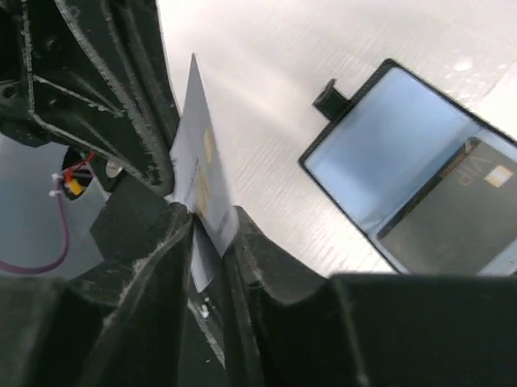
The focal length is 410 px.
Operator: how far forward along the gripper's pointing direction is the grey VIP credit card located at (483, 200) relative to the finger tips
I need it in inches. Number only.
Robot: 1.9
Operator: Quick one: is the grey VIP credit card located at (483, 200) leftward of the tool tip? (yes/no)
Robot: no
